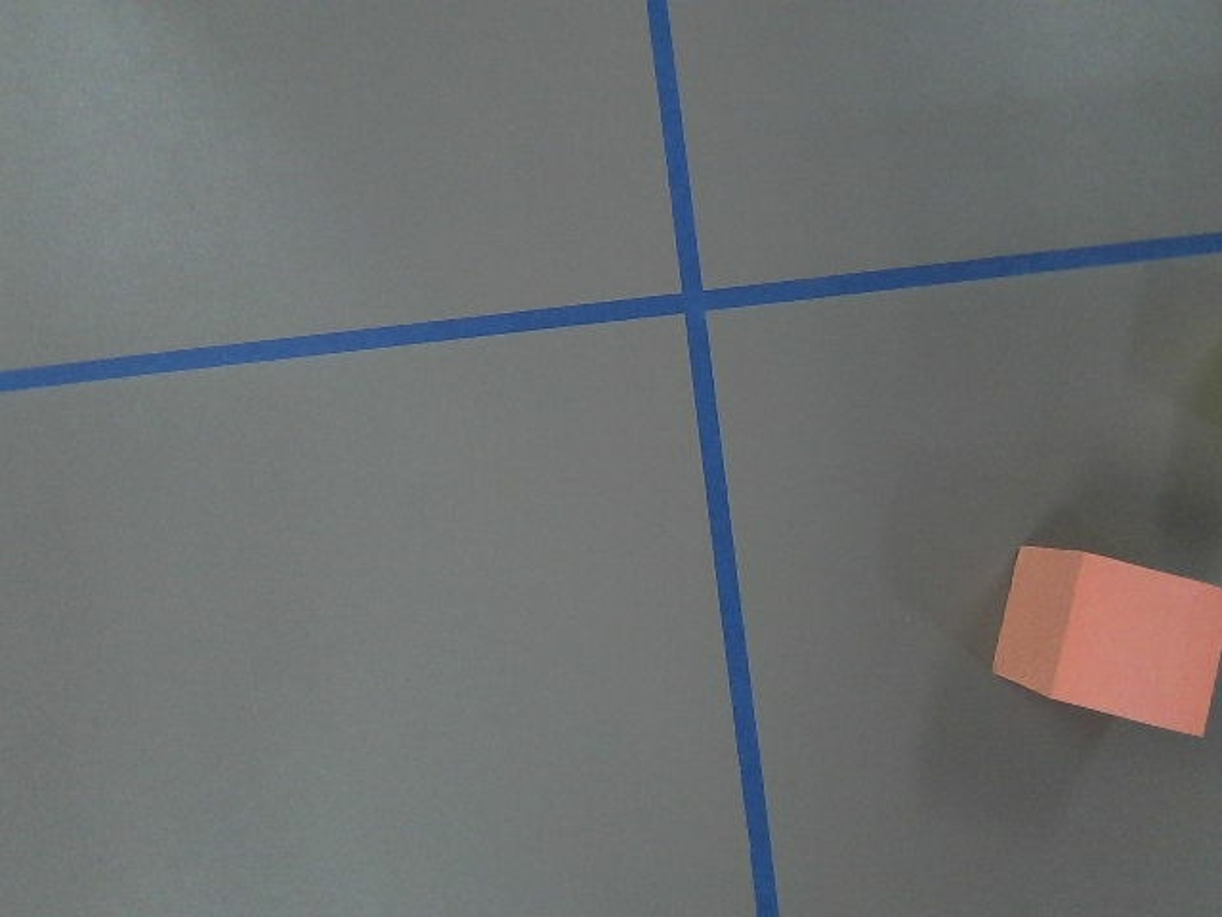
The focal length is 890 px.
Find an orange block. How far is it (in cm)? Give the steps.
Position in the image: (1112, 640)
Edges: (1094, 709), (1130, 565)
Apparent size = √((1130 - 1094)² + (709 - 565)²) = 148 px
Physical size ≈ 5.8 cm
Depth = focal length × physical size / apparent size = 890 × 5.8 / 148 = 34.9 cm
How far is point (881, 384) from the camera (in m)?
0.420
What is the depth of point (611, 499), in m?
0.419
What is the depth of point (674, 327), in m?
0.424
